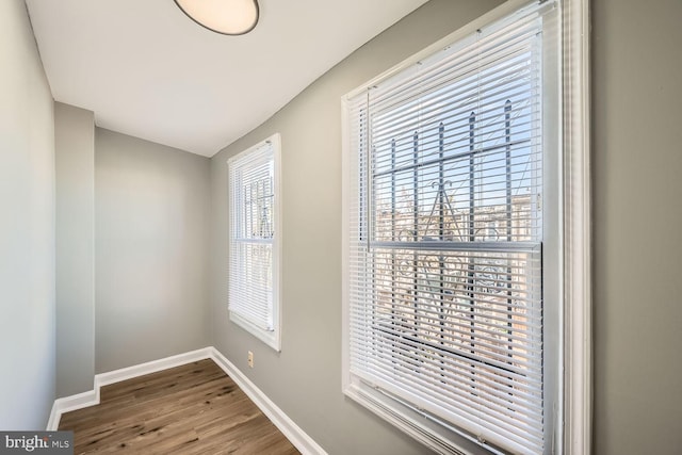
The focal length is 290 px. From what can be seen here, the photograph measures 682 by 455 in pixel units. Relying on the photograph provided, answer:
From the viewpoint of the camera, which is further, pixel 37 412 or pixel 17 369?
pixel 37 412

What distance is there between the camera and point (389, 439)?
131 centimetres

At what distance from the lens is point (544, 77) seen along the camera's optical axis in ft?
2.91

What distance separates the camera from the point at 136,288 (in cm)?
294

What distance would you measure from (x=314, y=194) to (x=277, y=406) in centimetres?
160

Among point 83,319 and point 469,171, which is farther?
point 83,319

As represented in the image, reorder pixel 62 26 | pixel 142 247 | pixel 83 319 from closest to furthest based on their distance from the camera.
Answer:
pixel 62 26 < pixel 83 319 < pixel 142 247

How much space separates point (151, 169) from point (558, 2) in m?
3.38

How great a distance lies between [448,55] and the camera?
114 centimetres

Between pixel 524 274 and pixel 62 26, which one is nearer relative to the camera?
pixel 524 274

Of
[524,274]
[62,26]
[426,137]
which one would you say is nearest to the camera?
[524,274]

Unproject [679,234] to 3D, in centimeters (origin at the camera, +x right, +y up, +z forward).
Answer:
(79, -2, 68)

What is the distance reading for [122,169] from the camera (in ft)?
9.37

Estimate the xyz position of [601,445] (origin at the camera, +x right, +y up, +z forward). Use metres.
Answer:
(0.70, -0.59, 0.79)

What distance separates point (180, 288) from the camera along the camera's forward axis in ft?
10.5

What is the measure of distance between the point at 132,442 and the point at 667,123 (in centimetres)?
306

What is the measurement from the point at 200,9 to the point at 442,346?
172cm

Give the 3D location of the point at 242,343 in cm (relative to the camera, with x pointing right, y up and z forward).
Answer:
(-91, -108, 271)

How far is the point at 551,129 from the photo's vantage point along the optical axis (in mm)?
869

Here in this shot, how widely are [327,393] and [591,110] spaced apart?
5.67ft

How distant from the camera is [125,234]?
9.41 ft

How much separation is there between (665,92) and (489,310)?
72cm

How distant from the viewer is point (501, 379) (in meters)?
0.96
